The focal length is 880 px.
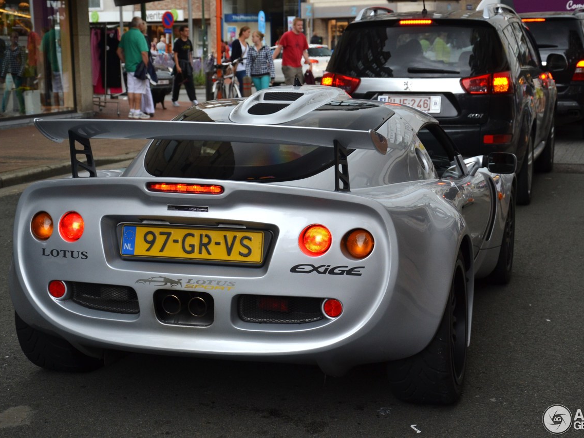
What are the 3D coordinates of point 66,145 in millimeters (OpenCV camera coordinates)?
(-3401, -1115, 13304)

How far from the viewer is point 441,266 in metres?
3.32

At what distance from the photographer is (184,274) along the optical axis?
317 centimetres

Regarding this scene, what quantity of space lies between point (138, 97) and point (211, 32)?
122 ft

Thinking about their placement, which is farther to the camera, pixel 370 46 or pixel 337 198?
pixel 370 46

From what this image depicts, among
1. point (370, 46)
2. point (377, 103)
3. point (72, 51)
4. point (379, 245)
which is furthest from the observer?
point (72, 51)

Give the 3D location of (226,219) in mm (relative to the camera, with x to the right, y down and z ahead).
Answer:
(-230, 2, 3109)

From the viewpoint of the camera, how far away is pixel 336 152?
10.1 feet

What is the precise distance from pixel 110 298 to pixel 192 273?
0.38 m

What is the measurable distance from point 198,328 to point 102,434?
0.53 m

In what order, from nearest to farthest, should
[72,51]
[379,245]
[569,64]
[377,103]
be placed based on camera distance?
[379,245] → [377,103] → [569,64] → [72,51]

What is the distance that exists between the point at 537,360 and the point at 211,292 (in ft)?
5.74

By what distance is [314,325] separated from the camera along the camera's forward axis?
3.14m

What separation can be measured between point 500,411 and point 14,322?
2602mm

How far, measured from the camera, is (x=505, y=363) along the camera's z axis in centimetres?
403

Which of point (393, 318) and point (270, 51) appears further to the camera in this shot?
point (270, 51)

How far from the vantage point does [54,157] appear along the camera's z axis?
1162 centimetres

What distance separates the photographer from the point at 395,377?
3384 mm

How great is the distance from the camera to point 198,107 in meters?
4.47

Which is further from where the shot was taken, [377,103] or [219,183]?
[377,103]

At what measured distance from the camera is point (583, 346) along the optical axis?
4289 millimetres

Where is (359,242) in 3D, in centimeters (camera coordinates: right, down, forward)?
(24, 8, 308)

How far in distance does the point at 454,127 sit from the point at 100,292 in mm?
4898
